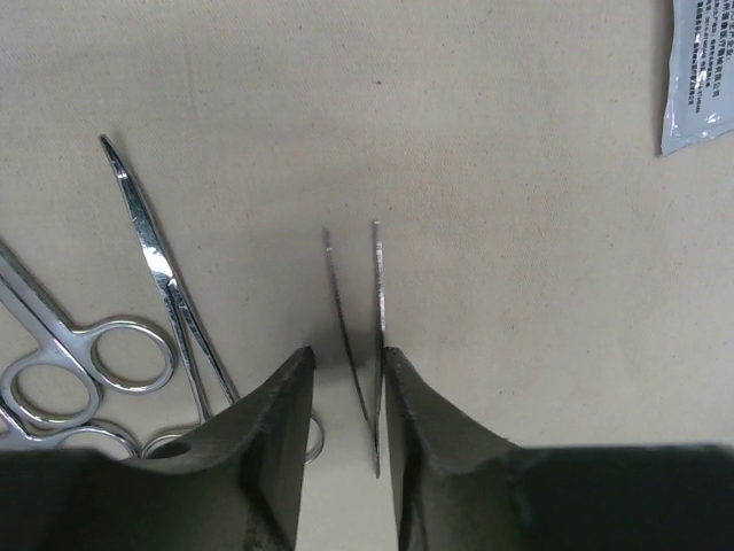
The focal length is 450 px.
farther target (the spot at 642,410, the spot at 494,235): the spot at 642,410
the spot at 390,109 depth estimate: 12 centimeters
depth reading for the spot at 410,386: 11 centimeters
direct distance the spot at 702,78–the spot at 410,386: 12 centimeters
the spot at 524,310 distance from viewpoint: 15 centimeters
the spot at 220,232 distance from viewpoint: 13 centimeters
